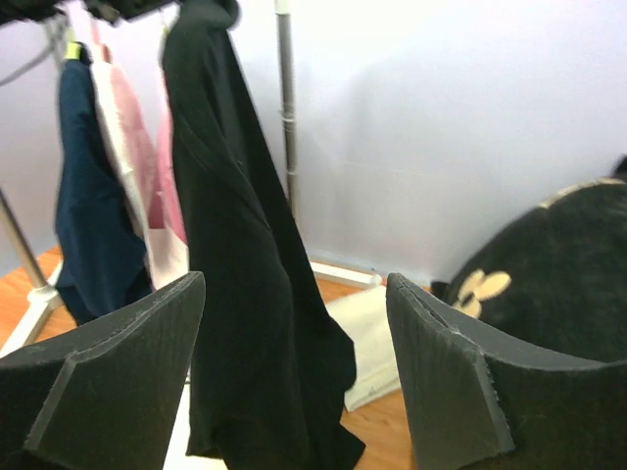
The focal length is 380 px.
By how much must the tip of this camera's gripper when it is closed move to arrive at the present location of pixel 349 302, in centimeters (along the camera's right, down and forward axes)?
(8.2, 11.7, 60.1)

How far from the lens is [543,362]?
6.3 cm

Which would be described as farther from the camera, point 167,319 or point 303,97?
point 303,97

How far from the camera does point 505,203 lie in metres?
0.71

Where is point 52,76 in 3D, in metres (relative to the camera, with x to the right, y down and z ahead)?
(-0.602, -0.363, 0.879)

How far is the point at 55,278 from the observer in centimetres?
79.5

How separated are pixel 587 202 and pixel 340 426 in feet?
1.49

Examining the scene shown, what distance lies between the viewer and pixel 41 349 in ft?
0.24

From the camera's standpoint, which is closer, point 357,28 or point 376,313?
point 357,28

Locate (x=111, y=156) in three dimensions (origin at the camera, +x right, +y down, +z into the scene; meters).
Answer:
(-0.228, -0.087, 0.433)

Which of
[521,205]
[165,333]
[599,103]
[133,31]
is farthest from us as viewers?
[133,31]

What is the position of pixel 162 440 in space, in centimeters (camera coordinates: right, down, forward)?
(-4.3, 6.0, 10.8)

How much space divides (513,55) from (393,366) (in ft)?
1.73

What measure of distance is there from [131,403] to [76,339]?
0.069 ft

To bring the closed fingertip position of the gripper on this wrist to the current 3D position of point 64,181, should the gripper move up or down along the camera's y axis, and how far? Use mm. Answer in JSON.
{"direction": "up", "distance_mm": 75}

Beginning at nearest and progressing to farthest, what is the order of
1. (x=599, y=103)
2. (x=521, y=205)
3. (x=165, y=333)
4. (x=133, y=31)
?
(x=165, y=333)
(x=599, y=103)
(x=521, y=205)
(x=133, y=31)

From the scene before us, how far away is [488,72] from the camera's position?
24.12 inches

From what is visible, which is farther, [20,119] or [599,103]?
[20,119]

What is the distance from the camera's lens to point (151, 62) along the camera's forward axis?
2.686 ft

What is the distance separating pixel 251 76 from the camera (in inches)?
30.17

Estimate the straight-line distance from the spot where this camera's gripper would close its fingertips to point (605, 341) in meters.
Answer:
0.30

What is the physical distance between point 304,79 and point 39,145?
0.65 meters

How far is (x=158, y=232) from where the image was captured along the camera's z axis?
474 mm

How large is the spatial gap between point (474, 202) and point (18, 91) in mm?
984

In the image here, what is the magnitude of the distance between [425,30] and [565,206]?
34.9 cm

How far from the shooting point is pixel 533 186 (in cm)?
67.4

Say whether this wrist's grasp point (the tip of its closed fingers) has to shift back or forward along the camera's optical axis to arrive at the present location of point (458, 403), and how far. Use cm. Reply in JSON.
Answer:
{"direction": "back", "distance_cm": 7.0}
